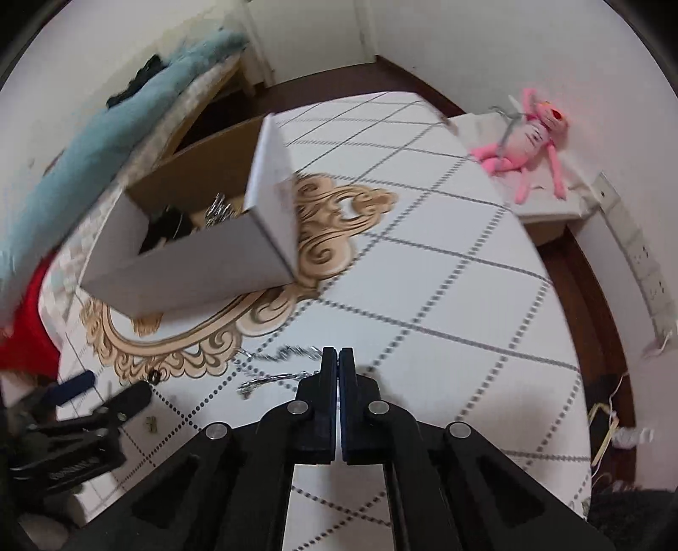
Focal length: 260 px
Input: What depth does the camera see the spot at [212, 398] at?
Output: The depth of the spot at [212, 398] is 14.7 cm.
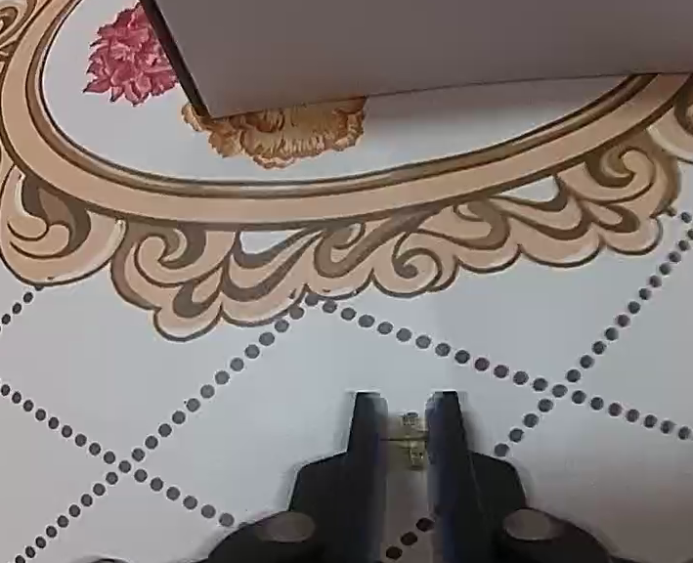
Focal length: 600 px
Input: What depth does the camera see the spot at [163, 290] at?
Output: The depth of the spot at [163, 290] is 15.0 cm.
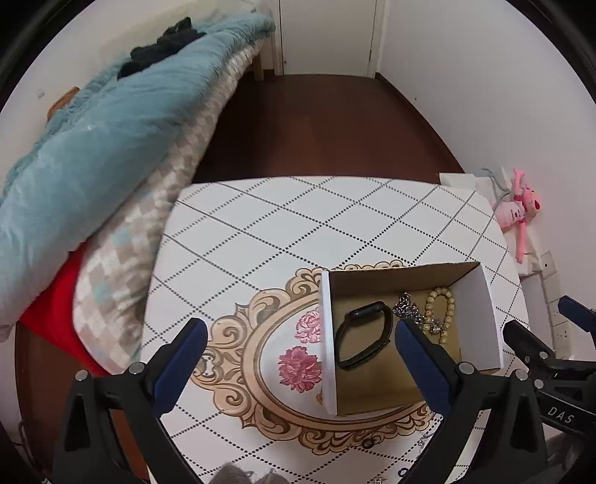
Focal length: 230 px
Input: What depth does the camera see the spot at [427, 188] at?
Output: The depth of the spot at [427, 188] is 32.6 cm.
